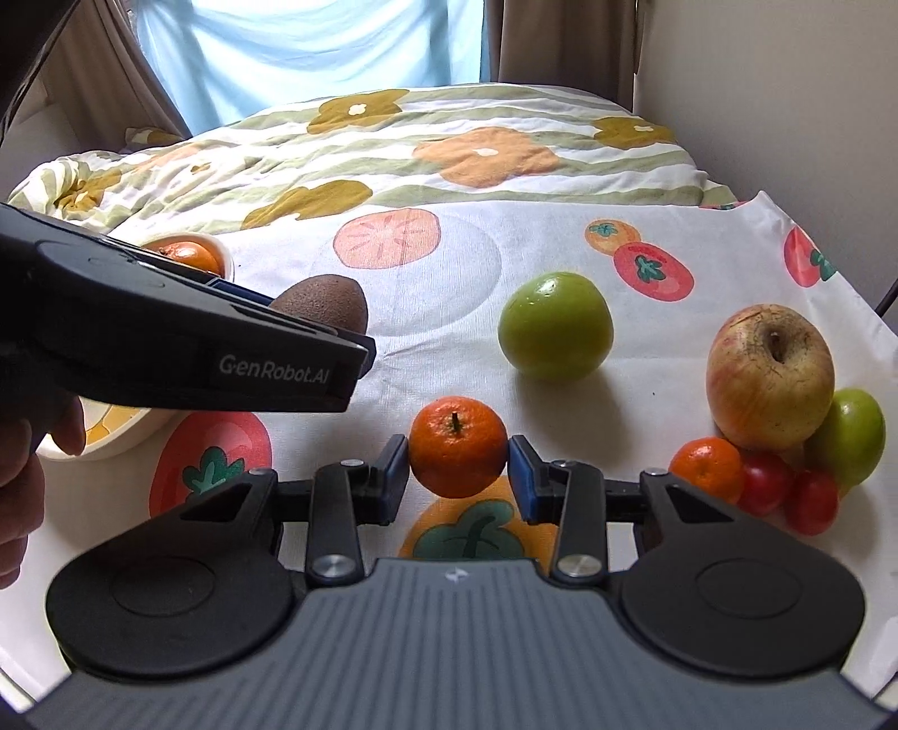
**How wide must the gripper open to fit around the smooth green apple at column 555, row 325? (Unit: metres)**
0.054

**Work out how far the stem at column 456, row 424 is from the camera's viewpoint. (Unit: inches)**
5.2

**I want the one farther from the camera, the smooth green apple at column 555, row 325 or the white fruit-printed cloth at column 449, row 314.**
white fruit-printed cloth

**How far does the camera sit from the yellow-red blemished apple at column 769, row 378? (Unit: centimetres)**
14.3

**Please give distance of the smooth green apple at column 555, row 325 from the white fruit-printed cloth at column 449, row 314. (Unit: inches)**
3.1

